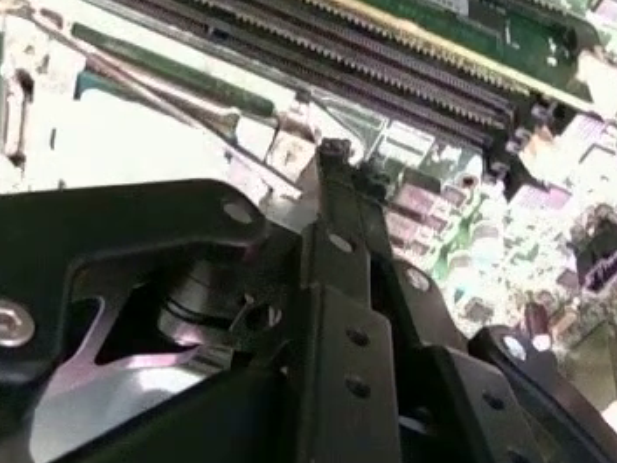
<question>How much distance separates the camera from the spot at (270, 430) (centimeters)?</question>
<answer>approximately 7.9 centimeters</answer>
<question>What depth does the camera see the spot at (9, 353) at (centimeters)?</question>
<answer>approximately 6.8 centimeters</answer>
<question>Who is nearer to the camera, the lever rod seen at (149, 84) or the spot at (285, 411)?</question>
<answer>the spot at (285, 411)</answer>
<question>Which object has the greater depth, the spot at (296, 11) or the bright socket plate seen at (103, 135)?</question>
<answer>the bright socket plate seen at (103, 135)</answer>
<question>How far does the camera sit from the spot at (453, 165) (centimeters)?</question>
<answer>approximately 17.6 centimeters</answer>
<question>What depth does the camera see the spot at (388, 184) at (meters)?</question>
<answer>approximately 0.181 meters</answer>
